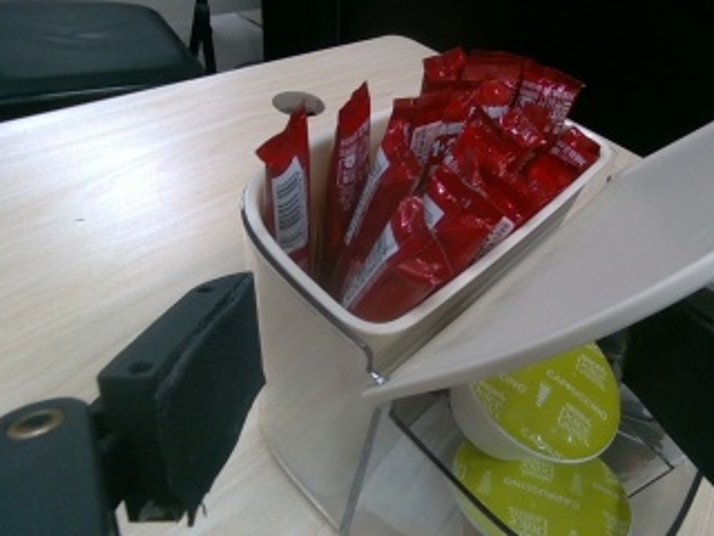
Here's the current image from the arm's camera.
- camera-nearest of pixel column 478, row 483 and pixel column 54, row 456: Pixel column 54, row 456.
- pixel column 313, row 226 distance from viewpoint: 16.9 centimeters.
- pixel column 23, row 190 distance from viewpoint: 33.2 centimeters.
